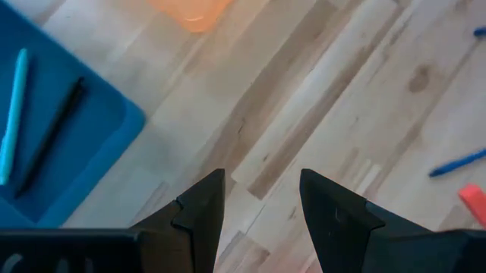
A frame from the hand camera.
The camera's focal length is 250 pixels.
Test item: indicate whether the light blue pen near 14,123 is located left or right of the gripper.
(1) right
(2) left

(2)

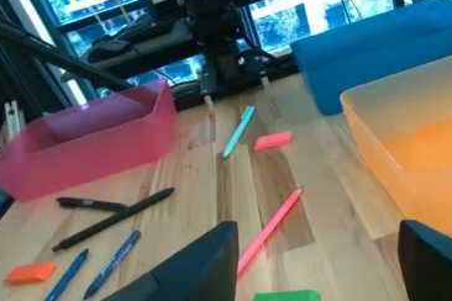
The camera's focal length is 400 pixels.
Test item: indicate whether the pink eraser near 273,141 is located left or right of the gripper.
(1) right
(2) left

(2)

